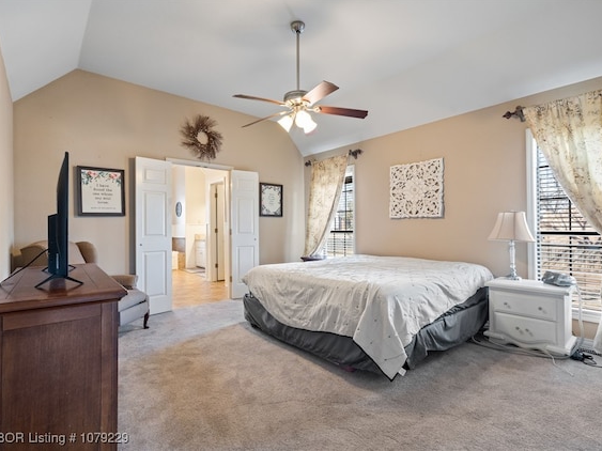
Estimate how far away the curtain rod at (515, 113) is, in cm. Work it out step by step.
Opposite edges: (502, 115), (524, 115)
Physical size ≈ 23.4 cm
Apparent size = 524 - 502 = 22 px
Focal length ≈ 320 px
Depth = focal length × physical size / apparent size = 320 × 23.4 / 22 = 340.4 cm
